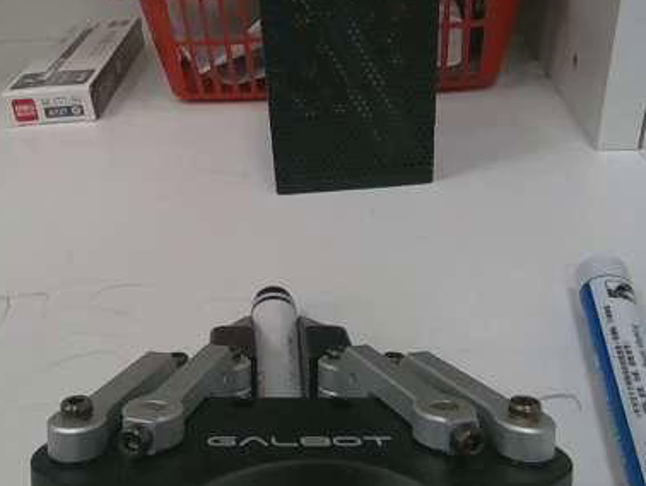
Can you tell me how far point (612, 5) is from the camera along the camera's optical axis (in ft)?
0.981

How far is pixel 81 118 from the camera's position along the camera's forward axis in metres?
0.391

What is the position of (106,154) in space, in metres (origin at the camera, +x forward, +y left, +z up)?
(0.355, 0.119, 0.048)

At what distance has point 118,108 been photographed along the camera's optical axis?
407mm

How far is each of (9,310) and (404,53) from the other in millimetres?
188

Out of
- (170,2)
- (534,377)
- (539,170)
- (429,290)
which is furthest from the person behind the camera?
(170,2)

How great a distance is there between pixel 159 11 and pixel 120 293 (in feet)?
0.602

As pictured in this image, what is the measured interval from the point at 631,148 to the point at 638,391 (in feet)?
0.562

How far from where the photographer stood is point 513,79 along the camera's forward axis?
1.333 ft

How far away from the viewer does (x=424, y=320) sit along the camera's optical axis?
23.8cm

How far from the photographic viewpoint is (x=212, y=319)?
242 mm

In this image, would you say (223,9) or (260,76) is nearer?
(223,9)

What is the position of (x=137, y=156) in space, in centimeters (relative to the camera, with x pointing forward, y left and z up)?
(35.1, 10.0, 4.6)

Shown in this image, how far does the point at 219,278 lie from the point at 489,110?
7.54 inches

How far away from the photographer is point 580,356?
22.2cm

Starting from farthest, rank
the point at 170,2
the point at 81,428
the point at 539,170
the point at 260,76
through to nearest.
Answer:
the point at 260,76 > the point at 170,2 > the point at 539,170 > the point at 81,428

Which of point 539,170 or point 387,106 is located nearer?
point 387,106

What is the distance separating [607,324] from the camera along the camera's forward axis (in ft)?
0.692

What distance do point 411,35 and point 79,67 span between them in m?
0.237

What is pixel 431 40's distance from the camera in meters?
0.274

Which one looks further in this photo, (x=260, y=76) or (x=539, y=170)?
(x=260, y=76)

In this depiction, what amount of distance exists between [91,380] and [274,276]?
0.257 feet

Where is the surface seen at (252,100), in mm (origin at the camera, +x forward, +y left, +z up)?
(404, 44, 87)
